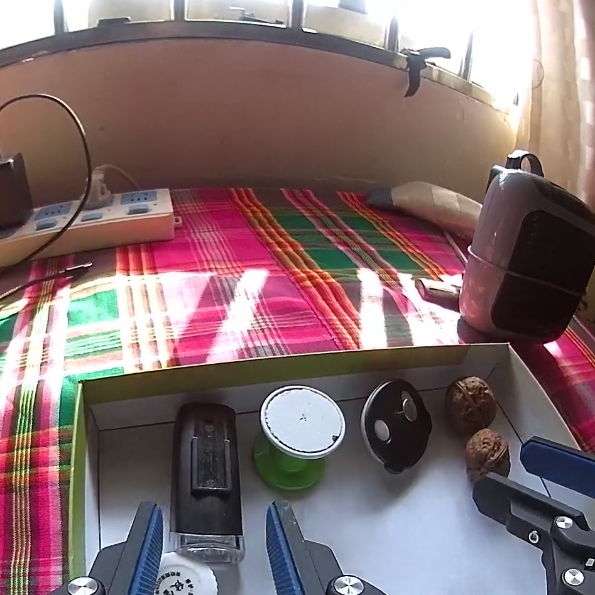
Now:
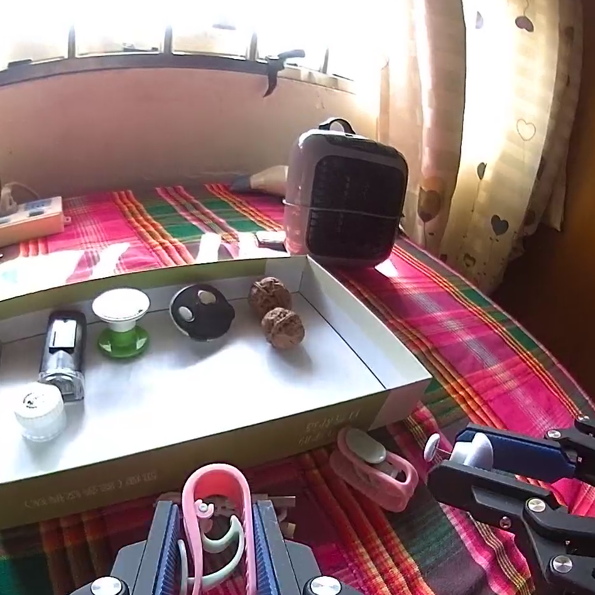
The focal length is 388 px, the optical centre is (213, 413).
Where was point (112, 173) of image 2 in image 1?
[226, 165]
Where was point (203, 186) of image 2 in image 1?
[335, 195]
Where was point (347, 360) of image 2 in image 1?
hidden
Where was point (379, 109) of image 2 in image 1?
[528, 135]
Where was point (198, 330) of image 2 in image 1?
[394, 456]
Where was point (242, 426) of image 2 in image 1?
out of view
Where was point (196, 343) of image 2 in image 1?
[391, 475]
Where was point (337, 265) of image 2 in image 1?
[512, 340]
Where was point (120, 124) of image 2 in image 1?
[239, 106]
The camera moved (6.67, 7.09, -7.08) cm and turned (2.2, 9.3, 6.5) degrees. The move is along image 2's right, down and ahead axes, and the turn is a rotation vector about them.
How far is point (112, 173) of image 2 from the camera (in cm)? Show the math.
Match in image 1: (226, 165)
Lens distortion: too large to triangulate
Depth ≈ 48.4 cm
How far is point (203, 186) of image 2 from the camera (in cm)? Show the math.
Match in image 1: (335, 195)
Lens distortion: too large to triangulate
Depth ≈ 50.8 cm
